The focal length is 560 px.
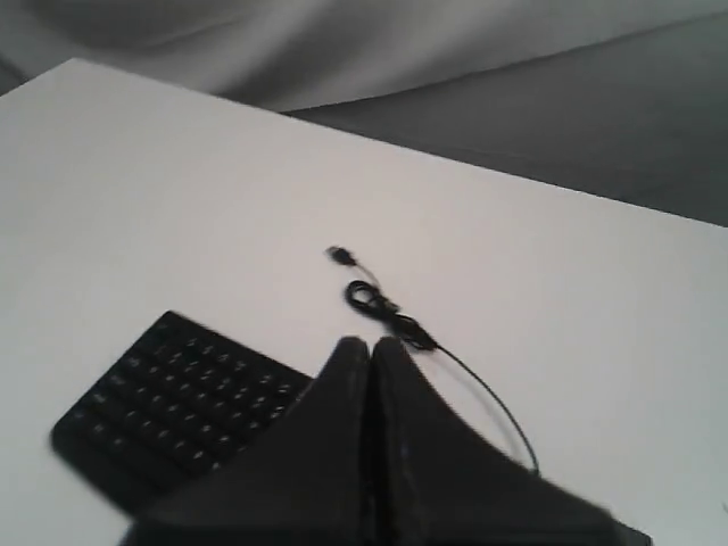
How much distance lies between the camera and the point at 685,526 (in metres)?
0.381

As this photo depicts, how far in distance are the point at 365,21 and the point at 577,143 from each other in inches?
14.17

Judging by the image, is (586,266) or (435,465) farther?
(586,266)

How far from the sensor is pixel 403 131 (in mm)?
927

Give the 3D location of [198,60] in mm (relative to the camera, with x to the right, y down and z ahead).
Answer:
(-270, -310, 924)

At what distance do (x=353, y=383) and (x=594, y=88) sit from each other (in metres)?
0.788

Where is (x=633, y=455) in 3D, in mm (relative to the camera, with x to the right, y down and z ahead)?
(199, 152, 418)

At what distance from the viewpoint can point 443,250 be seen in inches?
23.10

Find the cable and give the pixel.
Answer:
(387, 313)

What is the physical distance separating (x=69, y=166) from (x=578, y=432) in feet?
2.291

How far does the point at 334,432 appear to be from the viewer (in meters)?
0.077

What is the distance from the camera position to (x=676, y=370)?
46.4cm

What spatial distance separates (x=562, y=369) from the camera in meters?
0.475

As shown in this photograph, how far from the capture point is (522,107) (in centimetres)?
83.0

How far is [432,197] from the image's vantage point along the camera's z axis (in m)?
0.650

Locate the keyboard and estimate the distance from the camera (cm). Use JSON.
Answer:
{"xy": [172, 398], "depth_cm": 47.2}

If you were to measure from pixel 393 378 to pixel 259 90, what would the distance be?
0.907 m

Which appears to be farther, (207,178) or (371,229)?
(207,178)

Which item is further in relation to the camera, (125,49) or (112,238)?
(125,49)
